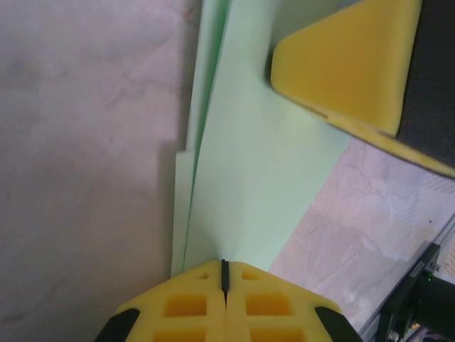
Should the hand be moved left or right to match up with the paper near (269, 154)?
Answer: right
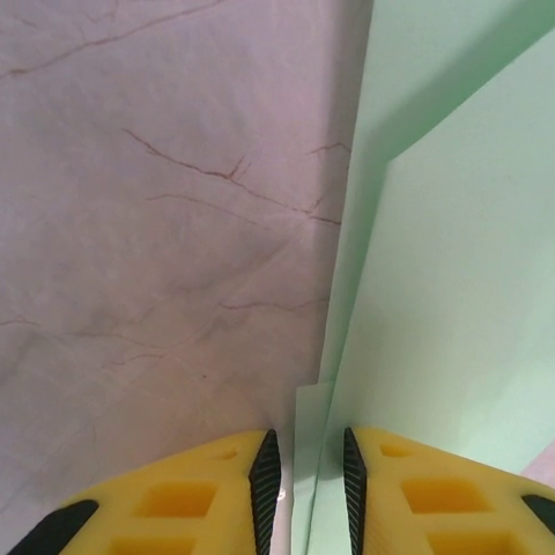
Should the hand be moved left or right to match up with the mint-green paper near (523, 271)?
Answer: right
